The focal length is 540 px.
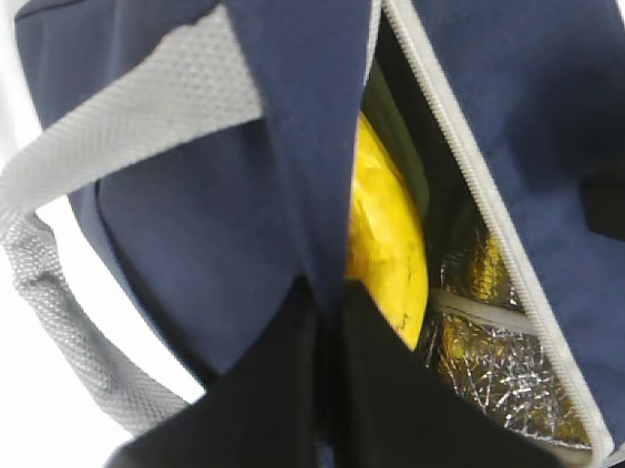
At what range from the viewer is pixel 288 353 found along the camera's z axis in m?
0.09

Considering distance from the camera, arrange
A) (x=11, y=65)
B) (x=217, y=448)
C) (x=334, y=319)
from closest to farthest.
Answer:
1. (x=217, y=448)
2. (x=334, y=319)
3. (x=11, y=65)

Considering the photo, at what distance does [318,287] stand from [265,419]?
4.3 cm

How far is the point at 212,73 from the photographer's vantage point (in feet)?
0.32

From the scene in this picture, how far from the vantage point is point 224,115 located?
0.10 m

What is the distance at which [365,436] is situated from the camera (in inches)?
2.53

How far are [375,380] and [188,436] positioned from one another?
0.092ft

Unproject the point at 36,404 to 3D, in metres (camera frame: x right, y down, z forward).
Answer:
(-0.155, 0.095, 0.317)

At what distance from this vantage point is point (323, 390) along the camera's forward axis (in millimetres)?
113

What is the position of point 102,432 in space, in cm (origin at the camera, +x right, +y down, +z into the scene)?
(-12.4, 11.6, 33.3)

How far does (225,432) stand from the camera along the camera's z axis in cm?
6.3

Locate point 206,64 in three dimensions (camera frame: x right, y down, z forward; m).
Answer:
(-0.019, -0.031, 0.098)

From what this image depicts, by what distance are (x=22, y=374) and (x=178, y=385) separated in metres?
0.09

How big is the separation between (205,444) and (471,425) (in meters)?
0.03

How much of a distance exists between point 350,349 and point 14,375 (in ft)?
0.94

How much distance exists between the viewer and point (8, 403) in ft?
1.03

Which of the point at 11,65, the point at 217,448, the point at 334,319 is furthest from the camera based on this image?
the point at 11,65

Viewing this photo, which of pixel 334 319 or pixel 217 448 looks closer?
pixel 217 448

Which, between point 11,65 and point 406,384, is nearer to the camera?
point 406,384

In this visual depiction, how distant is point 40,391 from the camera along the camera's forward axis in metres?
0.32

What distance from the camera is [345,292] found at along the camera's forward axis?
10.9cm
